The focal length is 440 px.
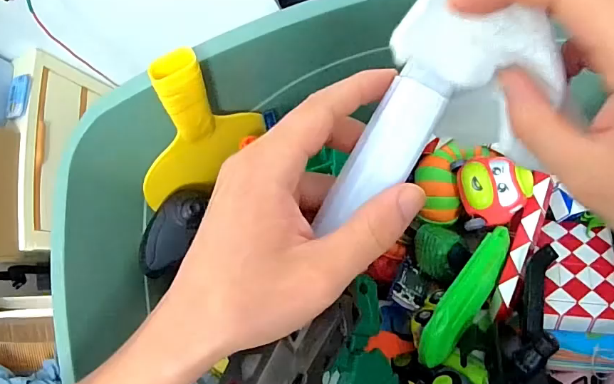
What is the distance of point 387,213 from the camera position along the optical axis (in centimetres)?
17.3

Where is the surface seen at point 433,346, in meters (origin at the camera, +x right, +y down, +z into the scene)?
(0.095, 0.117, 0.309)

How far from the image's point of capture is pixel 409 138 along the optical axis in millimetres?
182

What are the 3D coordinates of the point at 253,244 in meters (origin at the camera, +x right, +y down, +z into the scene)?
(-0.020, 0.019, 0.162)

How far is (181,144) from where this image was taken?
33.6 centimetres

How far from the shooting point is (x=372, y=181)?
0.187m

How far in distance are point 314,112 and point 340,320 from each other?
9.1cm

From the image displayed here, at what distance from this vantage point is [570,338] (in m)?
0.330

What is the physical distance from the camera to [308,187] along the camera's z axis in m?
0.212

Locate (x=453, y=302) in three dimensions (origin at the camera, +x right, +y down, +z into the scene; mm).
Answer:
(111, 84, 313)

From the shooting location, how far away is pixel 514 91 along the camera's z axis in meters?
0.156

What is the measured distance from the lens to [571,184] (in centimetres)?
14.1

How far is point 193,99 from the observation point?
293 mm
